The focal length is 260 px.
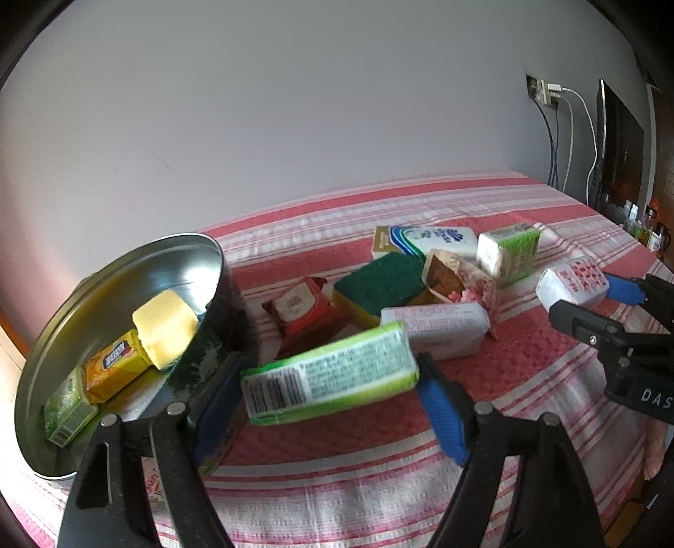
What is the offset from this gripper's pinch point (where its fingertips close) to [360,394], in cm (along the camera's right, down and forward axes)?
(1.1, 0.3, -4.4)

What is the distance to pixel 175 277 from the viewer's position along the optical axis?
0.809ft

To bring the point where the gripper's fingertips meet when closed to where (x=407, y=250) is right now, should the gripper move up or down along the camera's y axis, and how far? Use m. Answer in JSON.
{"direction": "up", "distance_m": 0.067}

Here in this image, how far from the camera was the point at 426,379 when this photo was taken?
3.52 inches

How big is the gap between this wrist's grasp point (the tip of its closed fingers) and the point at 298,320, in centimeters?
4.3

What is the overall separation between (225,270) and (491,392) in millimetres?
182

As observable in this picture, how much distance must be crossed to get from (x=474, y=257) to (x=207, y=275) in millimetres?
247

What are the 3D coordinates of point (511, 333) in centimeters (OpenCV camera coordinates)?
(13.3, 3.4, 15.3)

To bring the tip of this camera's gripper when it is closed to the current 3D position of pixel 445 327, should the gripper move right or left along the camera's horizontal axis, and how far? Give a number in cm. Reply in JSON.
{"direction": "right", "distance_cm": 6.4}

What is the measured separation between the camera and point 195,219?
0.433m

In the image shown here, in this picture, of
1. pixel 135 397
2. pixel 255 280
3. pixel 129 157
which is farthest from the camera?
pixel 129 157

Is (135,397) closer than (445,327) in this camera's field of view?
No

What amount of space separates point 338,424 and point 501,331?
0.434ft

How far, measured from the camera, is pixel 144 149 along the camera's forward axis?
1.063 ft

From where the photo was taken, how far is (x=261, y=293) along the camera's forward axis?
24.1 centimetres

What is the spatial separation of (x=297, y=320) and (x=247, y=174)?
1.163 feet

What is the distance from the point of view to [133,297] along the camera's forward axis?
24.2cm

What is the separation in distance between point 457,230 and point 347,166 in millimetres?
293

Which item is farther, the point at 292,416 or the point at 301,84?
the point at 301,84

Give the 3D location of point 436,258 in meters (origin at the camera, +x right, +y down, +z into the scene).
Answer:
(0.081, -0.022, 0.183)

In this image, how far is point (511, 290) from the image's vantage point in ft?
0.610

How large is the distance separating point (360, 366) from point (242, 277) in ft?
0.698

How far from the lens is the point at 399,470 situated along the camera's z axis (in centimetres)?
10.4

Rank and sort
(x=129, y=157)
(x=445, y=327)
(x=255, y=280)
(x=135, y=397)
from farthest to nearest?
(x=129, y=157) > (x=255, y=280) > (x=135, y=397) > (x=445, y=327)

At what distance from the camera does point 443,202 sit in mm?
351

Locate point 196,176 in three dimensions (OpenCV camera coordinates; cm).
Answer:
(-23.8, -19.9, 38.8)
